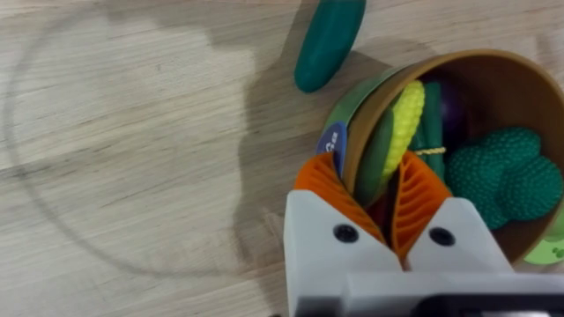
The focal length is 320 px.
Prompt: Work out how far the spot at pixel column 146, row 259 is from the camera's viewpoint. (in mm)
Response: Around 259 millimeters.

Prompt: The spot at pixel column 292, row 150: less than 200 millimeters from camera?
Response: No.

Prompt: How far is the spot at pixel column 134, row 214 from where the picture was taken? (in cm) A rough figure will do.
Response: Around 25 centimeters.

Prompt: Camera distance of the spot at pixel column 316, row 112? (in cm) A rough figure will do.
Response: Around 25 centimeters.

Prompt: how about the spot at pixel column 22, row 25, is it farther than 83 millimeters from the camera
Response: Yes.

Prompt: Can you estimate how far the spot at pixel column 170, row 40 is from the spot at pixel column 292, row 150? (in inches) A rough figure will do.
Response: Around 5 inches.

